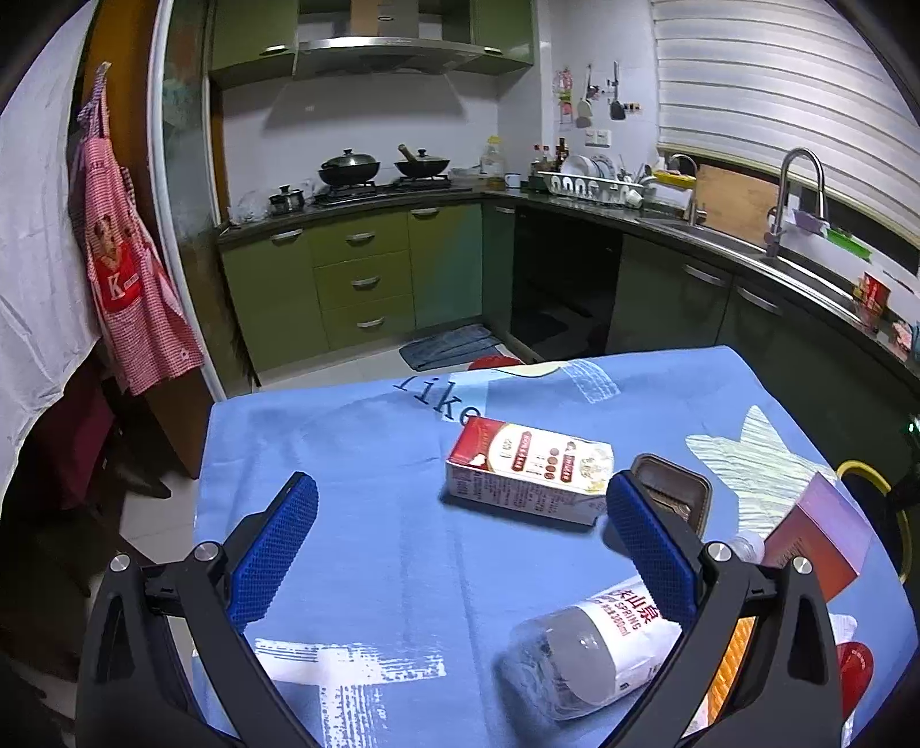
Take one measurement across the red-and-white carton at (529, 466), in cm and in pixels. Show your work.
Real span ≈ 6.4 cm
Edges: (521, 513), (537, 428)
Span in pixels = sqrt((537 - 521)^2 + (513 - 428)^2) = 86 px
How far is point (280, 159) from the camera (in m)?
1.49
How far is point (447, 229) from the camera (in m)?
1.63
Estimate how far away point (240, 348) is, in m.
1.44
